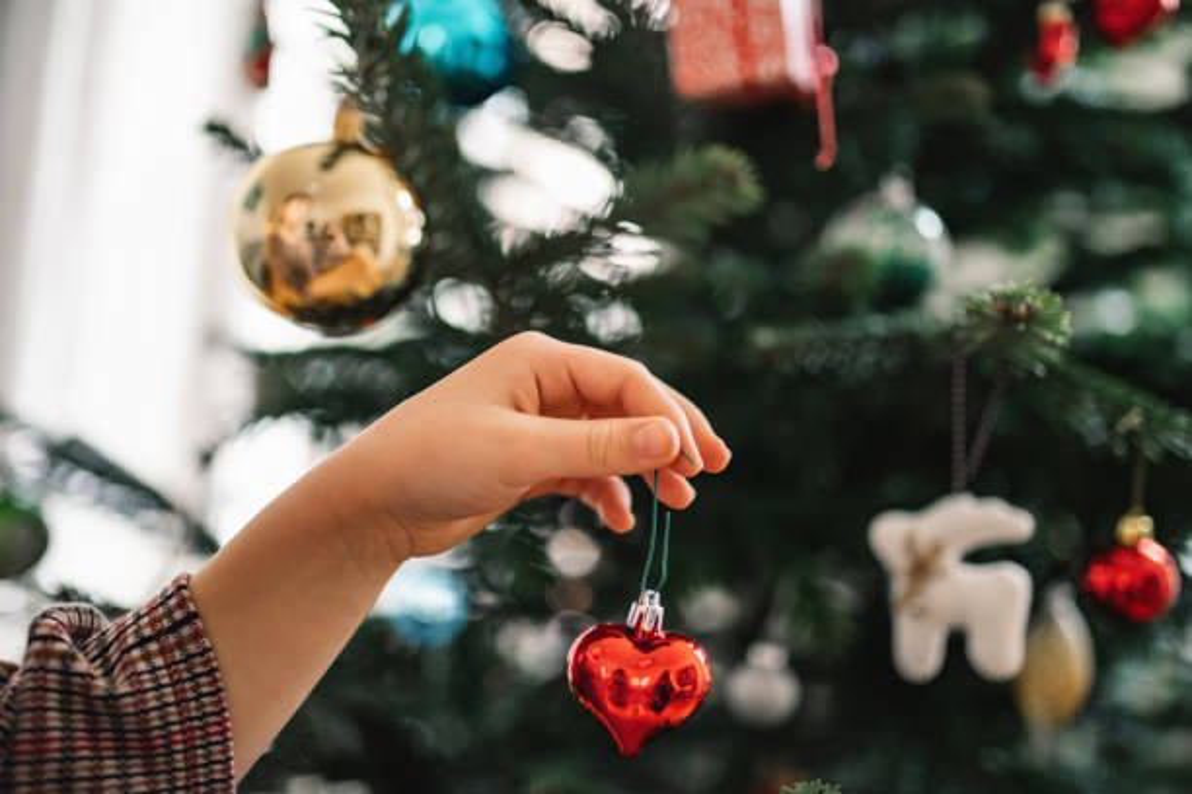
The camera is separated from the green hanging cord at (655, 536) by thirty-nine centimetres.
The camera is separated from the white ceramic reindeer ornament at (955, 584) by forty-nine centimetres.
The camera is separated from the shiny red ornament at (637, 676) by thirty-six centimetres.
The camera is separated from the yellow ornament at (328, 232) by forty-one centimetres.
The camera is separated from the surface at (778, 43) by fifty-two centimetres.
